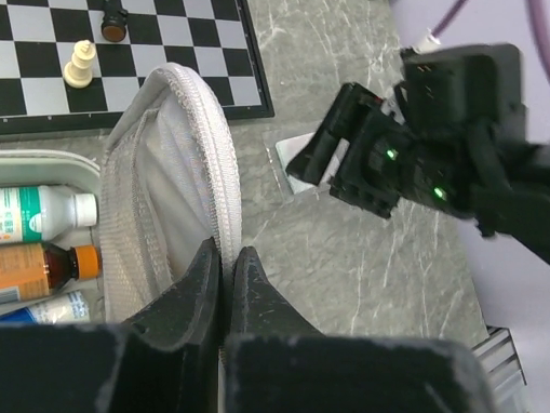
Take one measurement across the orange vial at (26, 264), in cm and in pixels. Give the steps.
Physical size ≈ 4.3 cm
Edges: (23, 244), (33, 299)
Apparent size = √((33 − 23)² + (299 − 244)²) = 56 px
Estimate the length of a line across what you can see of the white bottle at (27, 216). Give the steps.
Physical size ≈ 4.3 cm
Edges: (25, 187), (30, 241)
Apparent size = √((30 − 25)² + (241 − 187)²) = 54 px
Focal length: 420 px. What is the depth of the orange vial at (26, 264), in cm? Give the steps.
Depth = focal length × physical size ÷ apparent size = 420 × 4.3 ÷ 56 = 32.2 cm
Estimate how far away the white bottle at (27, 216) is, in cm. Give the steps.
Depth = focal length × physical size ÷ apparent size = 420 × 4.3 ÷ 54 = 33.4 cm
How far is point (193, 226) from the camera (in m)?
0.158
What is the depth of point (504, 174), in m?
0.263
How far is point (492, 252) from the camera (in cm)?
67.5
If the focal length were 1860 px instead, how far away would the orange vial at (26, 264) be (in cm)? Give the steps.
Depth = focal length × physical size ÷ apparent size = 1860 × 4.3 ÷ 56 = 142.8 cm
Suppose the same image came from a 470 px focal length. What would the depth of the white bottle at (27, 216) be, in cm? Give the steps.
Depth = focal length × physical size ÷ apparent size = 470 × 4.3 ÷ 54 = 37.4 cm
